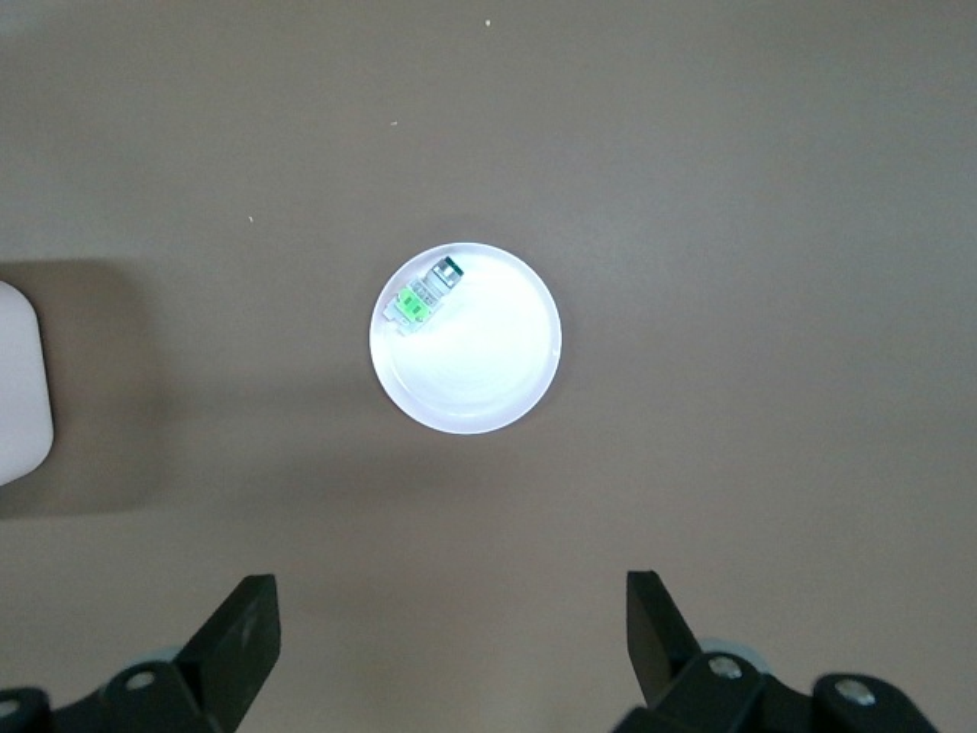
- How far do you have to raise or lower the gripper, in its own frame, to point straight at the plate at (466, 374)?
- 0.5 centimeters up
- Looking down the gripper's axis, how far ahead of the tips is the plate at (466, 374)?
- about 42.6 centimeters
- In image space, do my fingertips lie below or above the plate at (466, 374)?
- below
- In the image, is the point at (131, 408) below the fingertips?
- no
